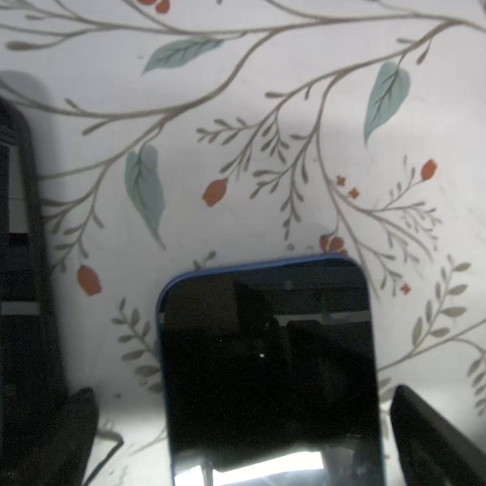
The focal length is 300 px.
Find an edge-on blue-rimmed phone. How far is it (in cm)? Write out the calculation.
Position in the image: (263, 329)
Edge pixels: (163, 391), (375, 374)
Size in pixels = sqrt((375 - 163)^2 + (391 - 374)^2) = 213 px
Real size ≈ 7.6 cm
Depth = focal length * real size / size in pixels = 300 * 7.6 / 213 = 10.7 cm
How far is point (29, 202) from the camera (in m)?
0.095
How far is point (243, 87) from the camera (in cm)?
10.8
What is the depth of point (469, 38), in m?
0.121
